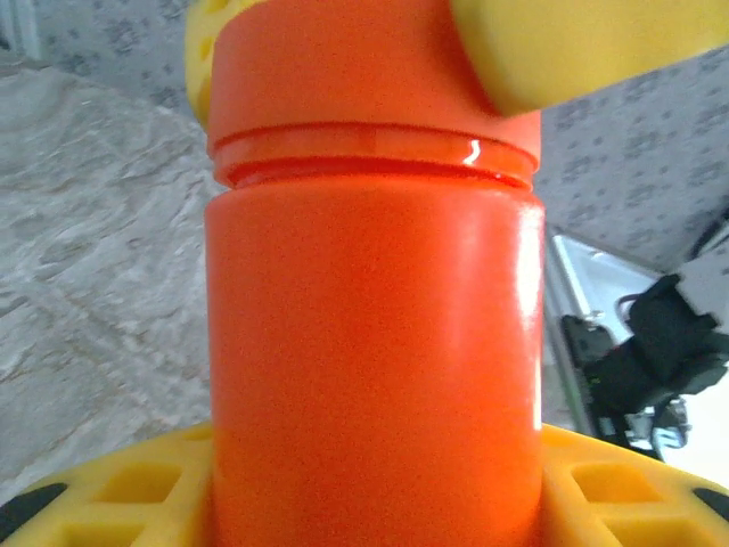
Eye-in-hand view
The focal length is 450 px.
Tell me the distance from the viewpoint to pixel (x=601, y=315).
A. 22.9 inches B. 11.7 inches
A
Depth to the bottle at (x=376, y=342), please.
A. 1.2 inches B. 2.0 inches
B
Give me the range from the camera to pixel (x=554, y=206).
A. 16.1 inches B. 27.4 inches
B
